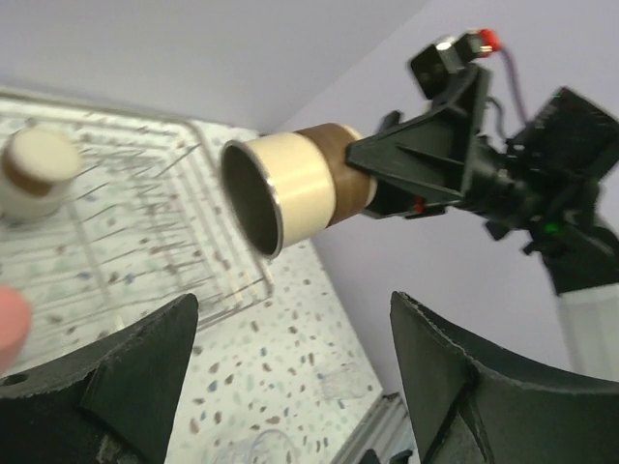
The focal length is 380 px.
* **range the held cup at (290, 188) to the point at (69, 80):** 52 cm
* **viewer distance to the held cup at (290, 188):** 22 cm
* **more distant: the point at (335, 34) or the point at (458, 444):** the point at (335, 34)
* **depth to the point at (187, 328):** 13 cm
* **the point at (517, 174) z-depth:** 31 cm
